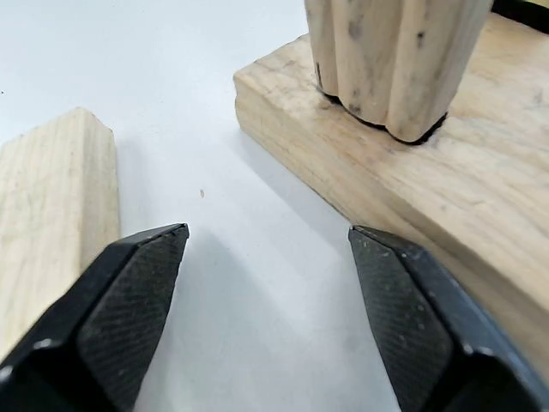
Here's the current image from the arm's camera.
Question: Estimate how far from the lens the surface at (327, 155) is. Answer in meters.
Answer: 0.094 m

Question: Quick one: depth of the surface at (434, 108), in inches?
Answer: 2.9 in

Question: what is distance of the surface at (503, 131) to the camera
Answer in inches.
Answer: 3.3 in

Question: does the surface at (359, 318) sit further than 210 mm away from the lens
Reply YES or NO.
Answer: NO

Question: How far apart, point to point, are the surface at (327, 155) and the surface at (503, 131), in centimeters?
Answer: 5.7 cm

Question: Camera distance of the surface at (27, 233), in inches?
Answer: 3.6 in

